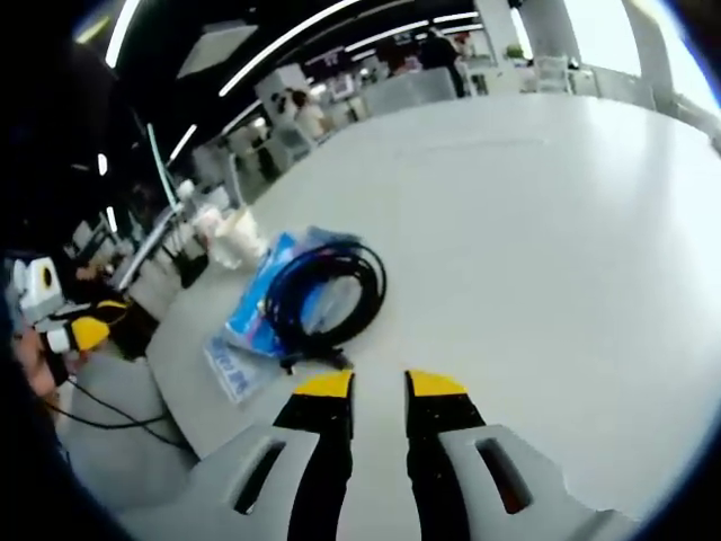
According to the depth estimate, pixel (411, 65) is 229 centimeters from the camera.
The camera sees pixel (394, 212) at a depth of 30 centimeters.
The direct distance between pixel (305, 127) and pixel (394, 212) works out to 274 centimeters.
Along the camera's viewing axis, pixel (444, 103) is 76 centimeters out.
